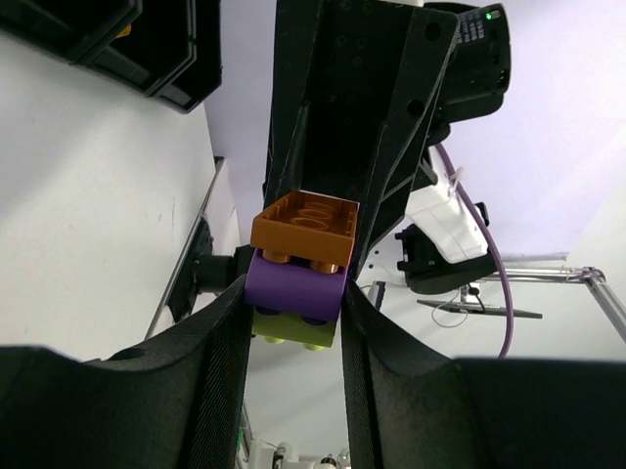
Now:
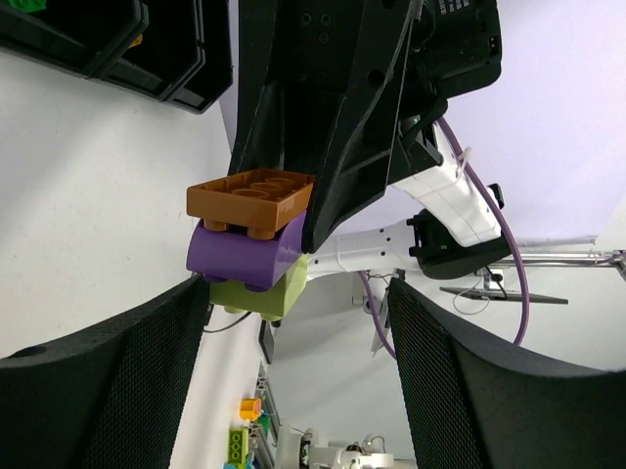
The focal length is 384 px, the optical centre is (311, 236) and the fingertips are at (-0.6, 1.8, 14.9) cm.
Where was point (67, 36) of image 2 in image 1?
[51, 15]
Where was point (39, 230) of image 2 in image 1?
[11, 225]
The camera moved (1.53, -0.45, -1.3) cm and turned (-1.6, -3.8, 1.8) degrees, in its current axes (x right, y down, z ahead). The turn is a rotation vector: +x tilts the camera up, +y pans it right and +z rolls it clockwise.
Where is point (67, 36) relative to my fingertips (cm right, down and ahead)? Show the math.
Same point in image 1: (51, 15)
Lens distortion: small
Without the rotation = (51, 15) rotated by (1.6, 3.8, -1.8) degrees = (76, 18)
Disparity in y = 18 - 36 = -18 px
Pixels from centre = 18 - 236 = -218 px
Depth = (focal length * move down - pixels from centre * move ahead) / disparity = (384 * (-0.45) - (-218) * (-1.3)) / (-18) = (-172.8 - 283.4) / (-18) = -456.2 / (-18) = 25.3 cm
Right of the camera: about -16.4 cm
Down from the camera: about -13.4 cm
From the fingertips = (right, down, depth) - fingertips = (-16.4, -13.4, 25.3) - (-0.6, 1.8, 14.9) = (-15.8, -15.2, 10.4) cm
Between the fingers? no
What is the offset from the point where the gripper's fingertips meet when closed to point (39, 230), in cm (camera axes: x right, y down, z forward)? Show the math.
Same point in image 1: (11, 225)
Lens distortion: too large to triangulate
Depth: about 28.9 cm
Right of the camera: about -20.8 cm
Down from the camera: about -0.5 cm
From the fingertips = (right, down, depth) - fingertips = (-20.8, -0.5, 28.9) - (-0.6, 1.8, 14.9) = (-20.2, -2.3, 14.0) cm
Between the fingers? no
